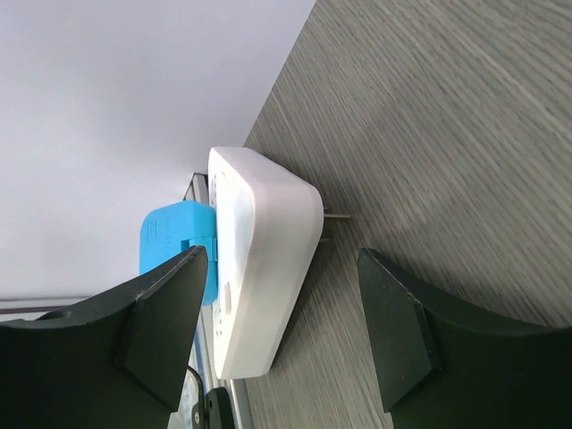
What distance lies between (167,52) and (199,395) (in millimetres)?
268

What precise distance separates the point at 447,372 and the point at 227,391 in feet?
0.793

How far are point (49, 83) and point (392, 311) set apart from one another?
288 mm

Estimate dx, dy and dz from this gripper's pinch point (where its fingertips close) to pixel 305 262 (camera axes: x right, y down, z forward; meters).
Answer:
(0.011, 0.003, 0.004)

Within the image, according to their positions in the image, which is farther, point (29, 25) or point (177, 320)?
point (29, 25)

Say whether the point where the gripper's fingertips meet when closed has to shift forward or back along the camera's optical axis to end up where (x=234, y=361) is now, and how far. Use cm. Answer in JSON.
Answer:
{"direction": "forward", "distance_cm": 4.1}

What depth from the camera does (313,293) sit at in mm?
185

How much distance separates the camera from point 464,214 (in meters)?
0.115

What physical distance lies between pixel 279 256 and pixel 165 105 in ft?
0.702

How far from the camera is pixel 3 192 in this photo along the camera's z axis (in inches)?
12.96

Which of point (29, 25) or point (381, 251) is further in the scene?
point (29, 25)

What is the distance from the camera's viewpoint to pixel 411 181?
0.441ft

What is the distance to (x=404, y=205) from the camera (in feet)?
0.449

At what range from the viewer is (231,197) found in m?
0.175

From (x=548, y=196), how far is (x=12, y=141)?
36.2 centimetres

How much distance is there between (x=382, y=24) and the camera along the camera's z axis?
0.502 feet

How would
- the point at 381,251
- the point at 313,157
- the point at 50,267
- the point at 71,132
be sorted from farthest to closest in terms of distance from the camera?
the point at 50,267, the point at 71,132, the point at 313,157, the point at 381,251

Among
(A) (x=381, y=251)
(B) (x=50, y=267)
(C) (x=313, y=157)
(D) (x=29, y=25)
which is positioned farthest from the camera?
(B) (x=50, y=267)

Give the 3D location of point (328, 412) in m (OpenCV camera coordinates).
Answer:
(0.020, 0.096, 0.168)

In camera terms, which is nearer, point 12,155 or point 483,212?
point 483,212

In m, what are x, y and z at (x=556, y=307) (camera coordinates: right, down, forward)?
(0.071, 0.025, 0.091)

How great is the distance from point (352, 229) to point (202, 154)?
237mm

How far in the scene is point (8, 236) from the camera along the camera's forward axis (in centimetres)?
37.8

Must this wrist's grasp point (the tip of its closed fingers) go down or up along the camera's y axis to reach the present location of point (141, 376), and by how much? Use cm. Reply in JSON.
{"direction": "down", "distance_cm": 2.2}

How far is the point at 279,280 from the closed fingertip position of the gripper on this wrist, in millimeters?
13

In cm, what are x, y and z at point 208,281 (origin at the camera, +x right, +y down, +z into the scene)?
(-4.5, 3.9, 20.1)

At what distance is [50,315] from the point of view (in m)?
0.072
